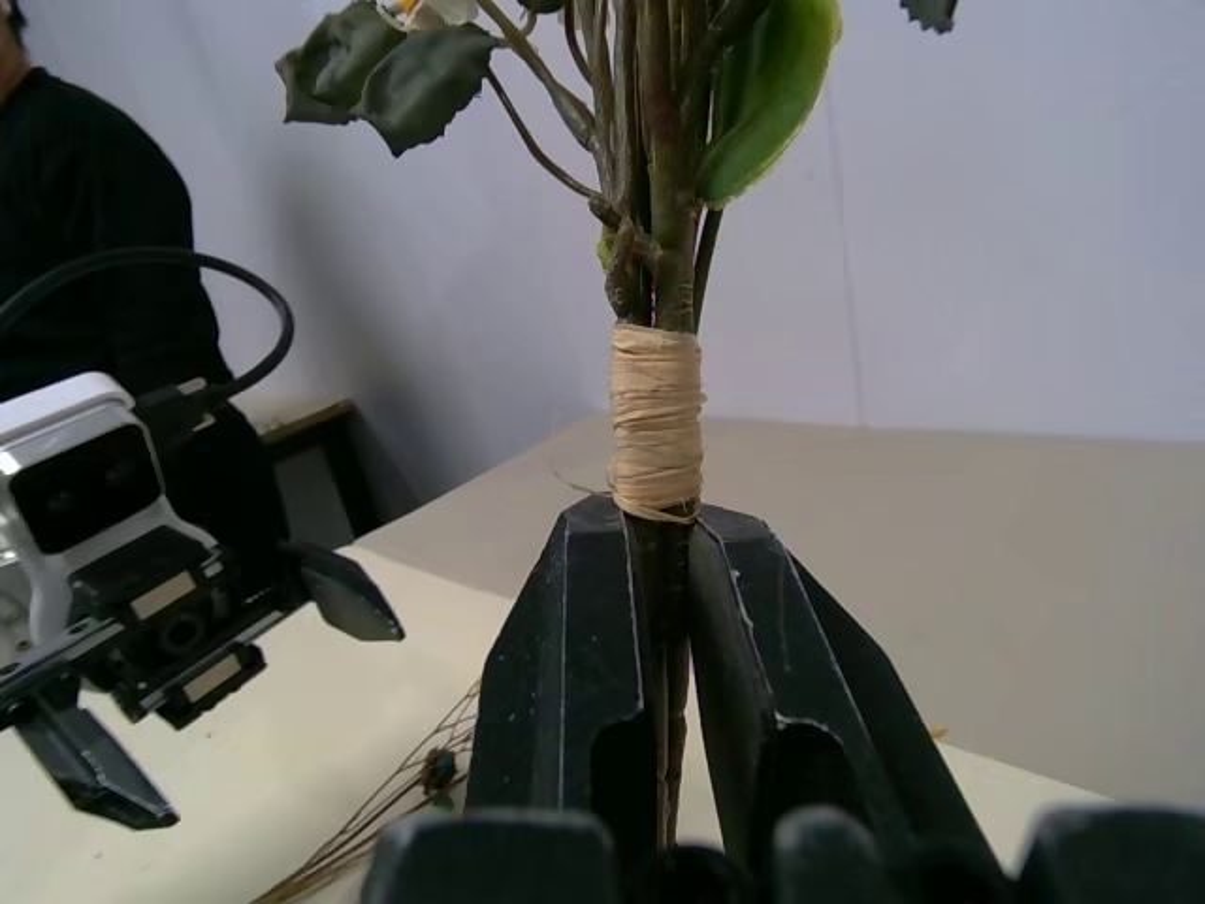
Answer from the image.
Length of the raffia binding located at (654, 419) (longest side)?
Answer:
0.9 inches
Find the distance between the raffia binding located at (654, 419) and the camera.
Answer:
3.6 inches
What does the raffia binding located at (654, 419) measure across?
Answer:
0.4 inches
